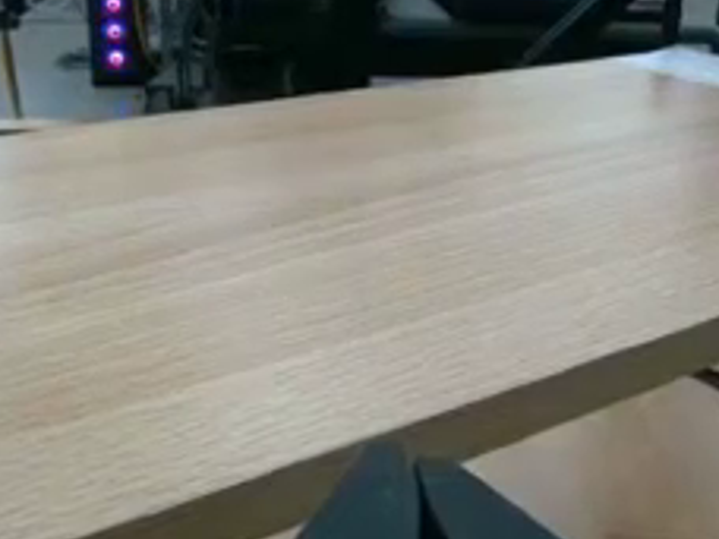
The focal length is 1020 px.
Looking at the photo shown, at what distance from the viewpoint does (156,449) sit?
0.131 meters

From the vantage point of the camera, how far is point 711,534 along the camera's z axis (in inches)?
14.14

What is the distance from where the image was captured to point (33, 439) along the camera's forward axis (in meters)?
0.131

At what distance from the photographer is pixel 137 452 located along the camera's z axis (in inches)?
5.13

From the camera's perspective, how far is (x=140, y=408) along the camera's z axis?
0.138 m
